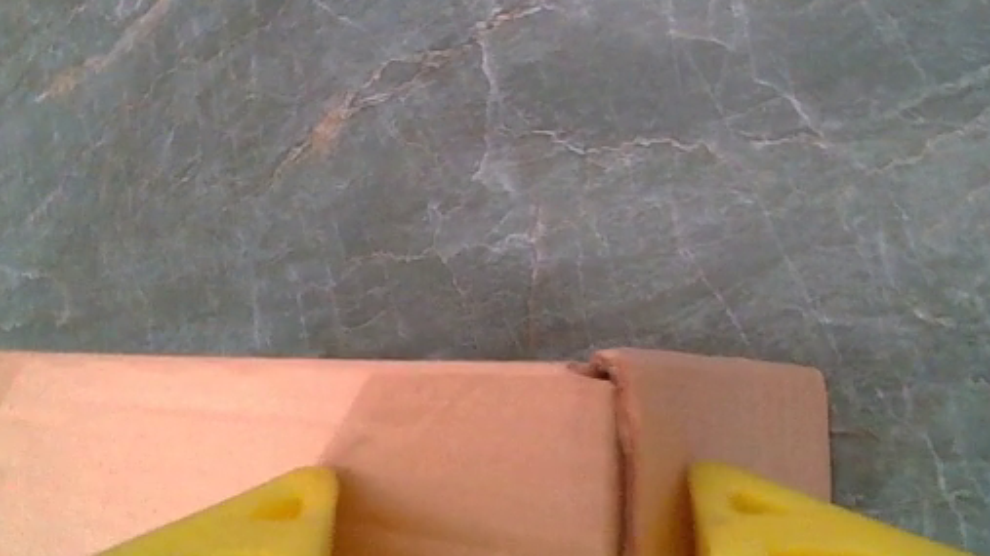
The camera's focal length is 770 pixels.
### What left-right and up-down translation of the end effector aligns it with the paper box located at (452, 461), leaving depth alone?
Left by 7 mm, then up by 13 mm.

